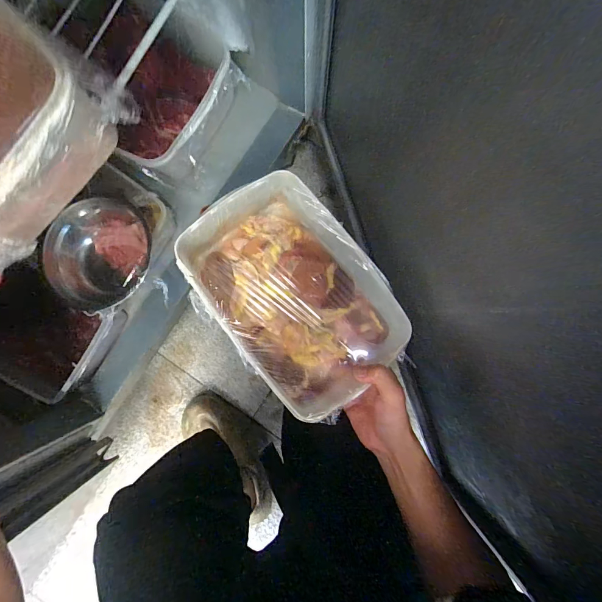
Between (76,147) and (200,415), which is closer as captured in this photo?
(76,147)

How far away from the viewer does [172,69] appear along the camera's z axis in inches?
22.17

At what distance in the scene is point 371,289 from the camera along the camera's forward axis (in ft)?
1.46

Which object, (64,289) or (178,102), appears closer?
(64,289)

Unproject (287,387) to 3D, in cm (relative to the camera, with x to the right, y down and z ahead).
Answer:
(-1.7, 11.0, 43.5)

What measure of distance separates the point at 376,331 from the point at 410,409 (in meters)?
0.24

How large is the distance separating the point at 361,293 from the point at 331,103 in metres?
0.32

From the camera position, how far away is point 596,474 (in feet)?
0.81

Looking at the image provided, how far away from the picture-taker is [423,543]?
38.0cm

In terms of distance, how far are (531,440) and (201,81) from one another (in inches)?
26.88

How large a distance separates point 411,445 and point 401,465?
27mm

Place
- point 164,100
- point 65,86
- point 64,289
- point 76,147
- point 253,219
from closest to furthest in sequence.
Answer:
point 65,86 → point 76,147 → point 253,219 → point 64,289 → point 164,100

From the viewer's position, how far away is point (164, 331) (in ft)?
2.04

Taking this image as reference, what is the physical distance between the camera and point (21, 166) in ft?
0.73

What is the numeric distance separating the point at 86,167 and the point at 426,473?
0.46 m

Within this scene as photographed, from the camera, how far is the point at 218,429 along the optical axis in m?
0.75

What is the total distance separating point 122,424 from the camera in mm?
804

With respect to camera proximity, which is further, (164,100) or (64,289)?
(164,100)

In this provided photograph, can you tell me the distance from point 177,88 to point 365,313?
0.49 m

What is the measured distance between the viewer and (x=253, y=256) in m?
0.46

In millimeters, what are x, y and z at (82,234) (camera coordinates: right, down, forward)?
(-333, -101, 525)

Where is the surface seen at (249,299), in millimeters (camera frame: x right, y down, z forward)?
(-67, -2, 446)

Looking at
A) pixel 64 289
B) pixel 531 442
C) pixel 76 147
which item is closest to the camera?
pixel 76 147
